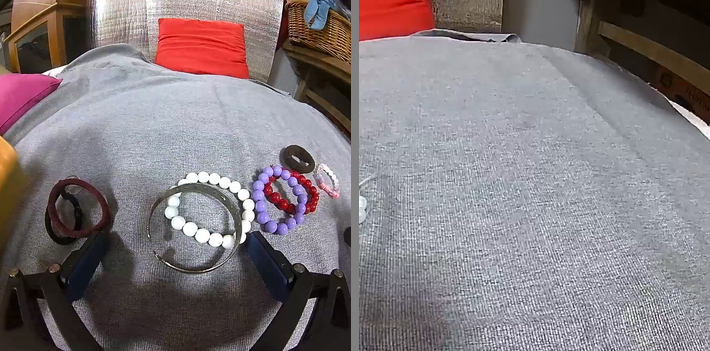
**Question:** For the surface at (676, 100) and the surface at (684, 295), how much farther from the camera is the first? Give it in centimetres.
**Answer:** I'd say 72.2 centimetres.

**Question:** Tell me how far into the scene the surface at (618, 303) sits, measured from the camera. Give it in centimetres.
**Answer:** Approximately 12.8 centimetres.

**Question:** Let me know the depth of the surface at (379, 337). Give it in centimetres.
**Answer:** 9.4 centimetres from the camera.

